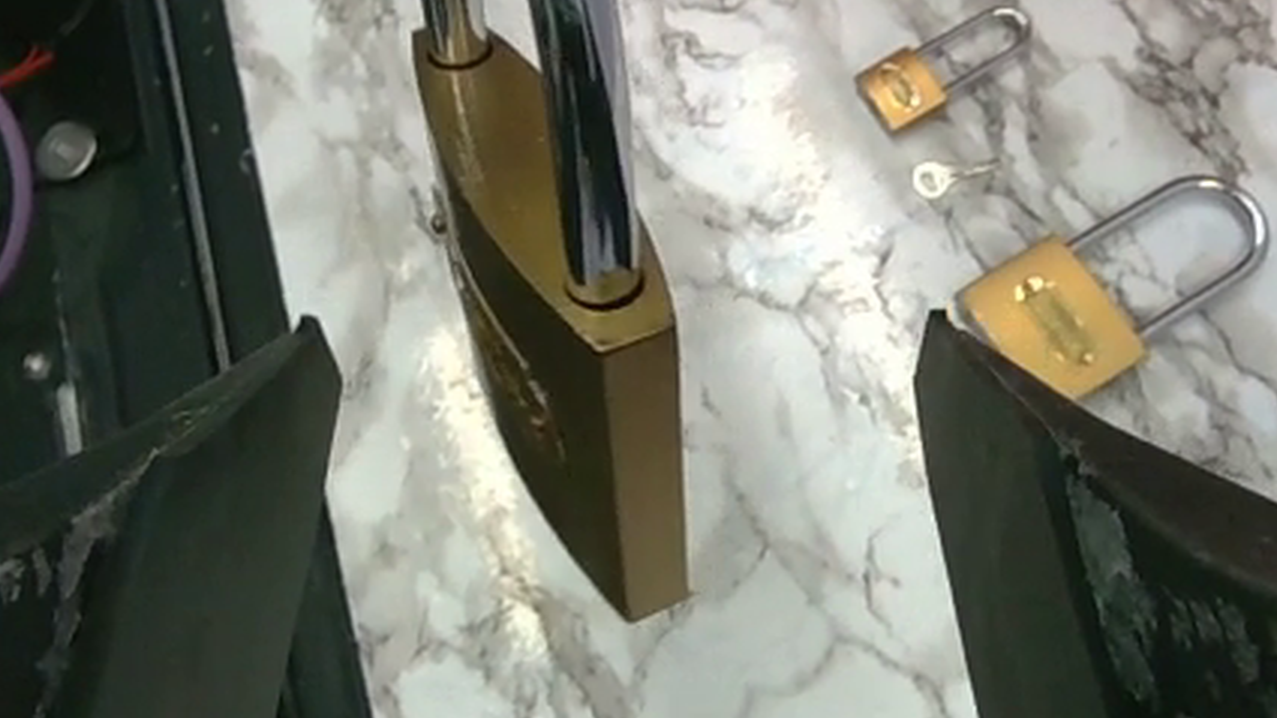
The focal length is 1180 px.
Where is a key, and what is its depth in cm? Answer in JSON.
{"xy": [935, 178], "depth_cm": 47.6}
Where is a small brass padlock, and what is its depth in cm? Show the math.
Location: (899, 88)
Edges: (869, 105), (1028, 26)
Size in pixels = √((1028 - 869)² + (105 - 26)²) = 178 px
Actual size ≈ 7.7 cm
Distance = focal length × actual size / size in pixels = 1180 × 7.7 / 178 = 51.0 cm
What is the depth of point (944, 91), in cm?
48.1
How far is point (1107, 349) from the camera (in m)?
0.43
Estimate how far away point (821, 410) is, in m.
0.45
